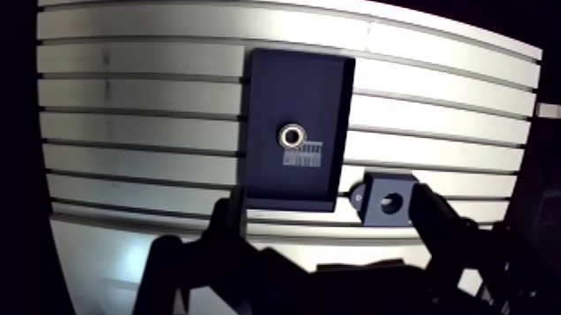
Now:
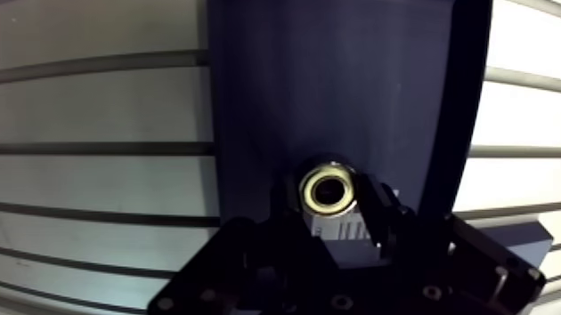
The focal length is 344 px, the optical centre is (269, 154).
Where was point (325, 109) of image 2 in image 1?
[289, 104]
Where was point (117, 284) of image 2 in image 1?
[177, 194]
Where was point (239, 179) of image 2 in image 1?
[253, 131]
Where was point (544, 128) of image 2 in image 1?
[401, 120]
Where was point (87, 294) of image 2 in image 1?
[154, 204]
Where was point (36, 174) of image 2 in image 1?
[149, 127]
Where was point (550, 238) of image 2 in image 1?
[415, 181]
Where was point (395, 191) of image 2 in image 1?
[321, 142]
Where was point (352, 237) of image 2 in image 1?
[302, 164]
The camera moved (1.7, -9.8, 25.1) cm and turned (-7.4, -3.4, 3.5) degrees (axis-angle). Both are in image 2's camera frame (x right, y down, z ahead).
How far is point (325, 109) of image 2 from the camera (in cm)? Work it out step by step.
Same point in image 1: (289, 104)
Lens distortion: small
Without the rotation = (289, 104) rotated by (7.4, 3.4, -3.5) degrees = (306, 55)
Disparity in y = 55 - 109 = -54 px
Pixels from centre = 55 - 154 = -99 px
Depth = (focal length × move down - pixels from centre × move ahead) / disparity = (344 × (-9.8) - (-99) × 25.1) / (-54) = (-3371.2 - (-2484.9)) / (-54) = -886.3 / (-54) = 16.4 cm
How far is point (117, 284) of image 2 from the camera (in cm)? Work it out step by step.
Same point in image 1: (177, 194)
Lens distortion: too large to triangulate
Estimated depth ≈ 23.4 cm
